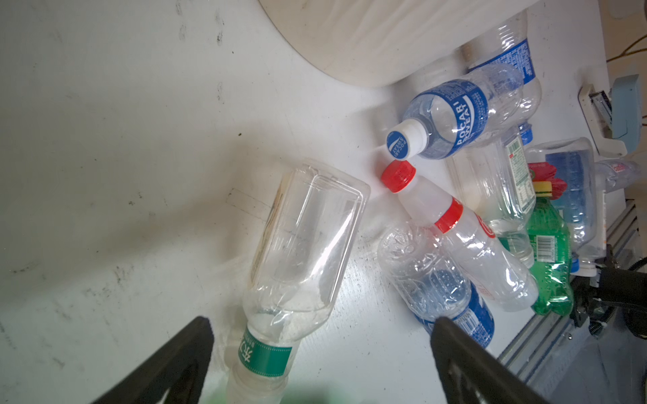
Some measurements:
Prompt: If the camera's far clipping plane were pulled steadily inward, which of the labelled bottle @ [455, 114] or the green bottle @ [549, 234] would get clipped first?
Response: The green bottle

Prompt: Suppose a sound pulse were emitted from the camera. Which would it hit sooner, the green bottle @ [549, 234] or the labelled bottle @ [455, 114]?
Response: The labelled bottle

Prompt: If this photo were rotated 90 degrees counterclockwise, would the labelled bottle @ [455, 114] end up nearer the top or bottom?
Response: Top

